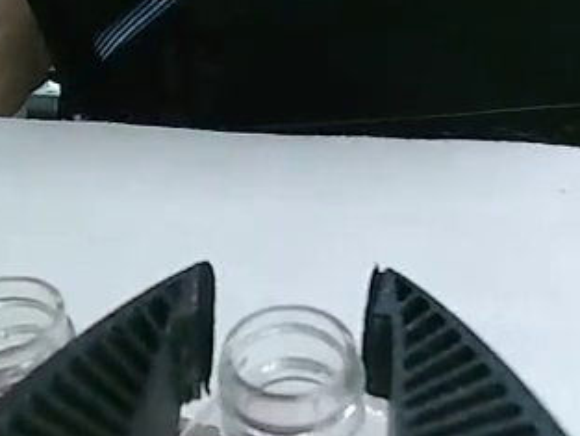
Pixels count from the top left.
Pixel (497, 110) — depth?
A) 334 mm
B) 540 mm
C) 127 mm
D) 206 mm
B
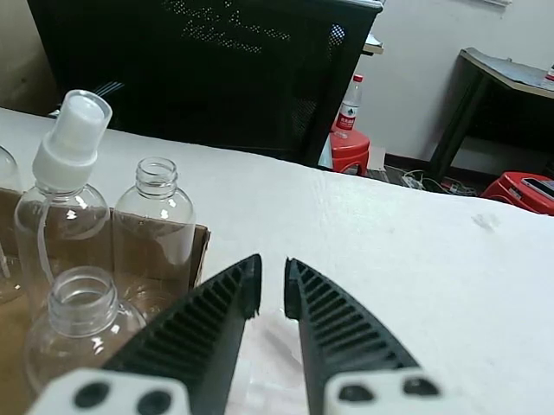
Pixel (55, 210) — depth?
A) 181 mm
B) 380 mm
A
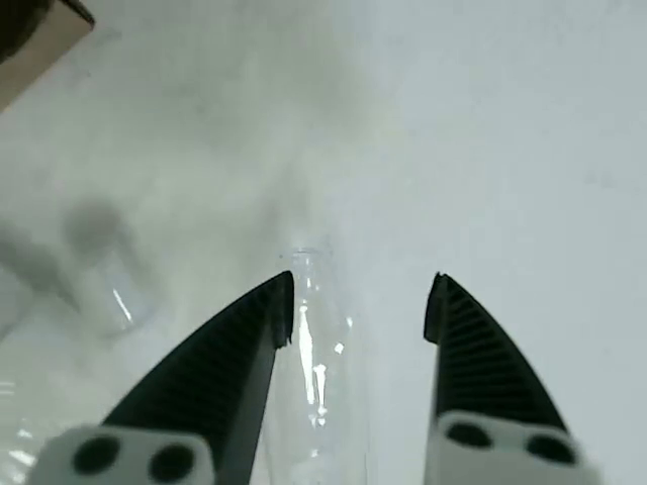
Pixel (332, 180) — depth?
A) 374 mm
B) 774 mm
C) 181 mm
C
